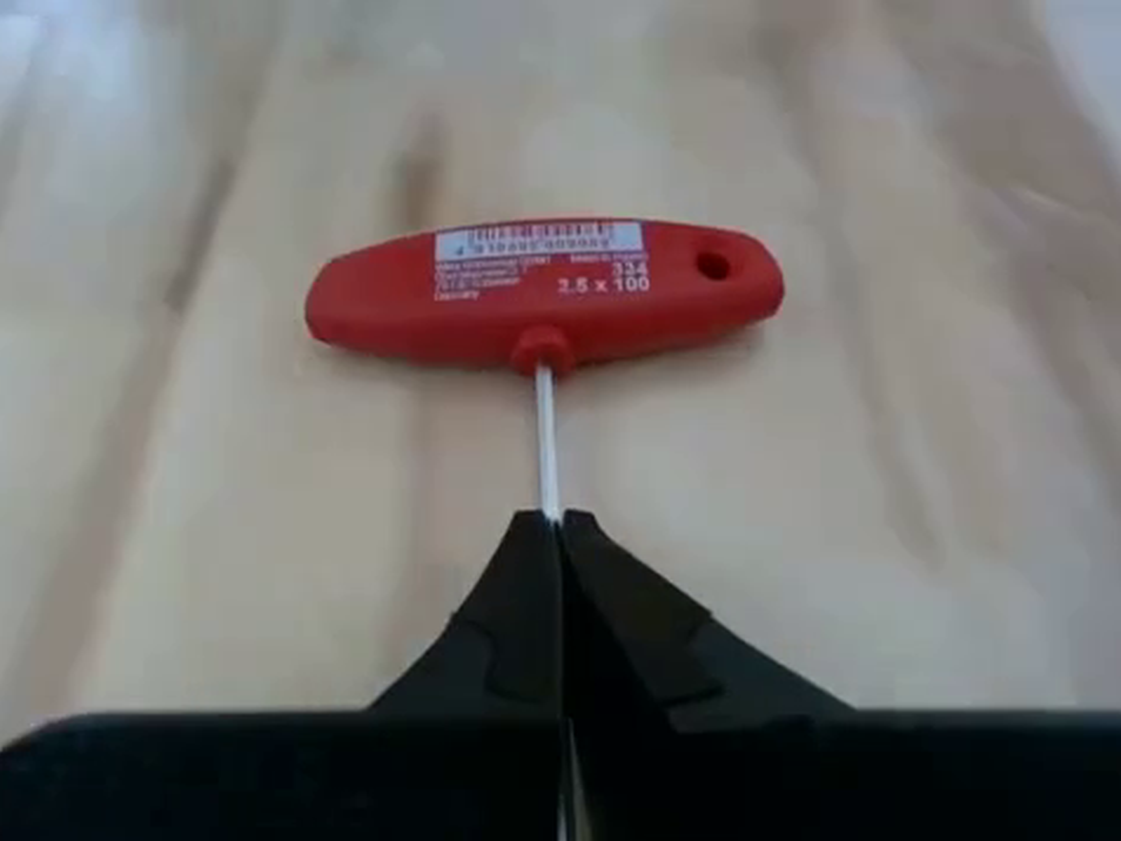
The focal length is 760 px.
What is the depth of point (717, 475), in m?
0.10
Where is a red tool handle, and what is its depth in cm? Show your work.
Location: (520, 294)
Endpoints: (309, 295), (781, 295)
Apparent size = 781 - 309 = 472 px
Physical size ~ 7.0 cm
Distance from the camera = focal length * physical size / apparent size = 760 * 7.0 / 472 = 11.3 cm
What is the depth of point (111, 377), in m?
0.11
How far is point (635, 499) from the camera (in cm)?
10.2
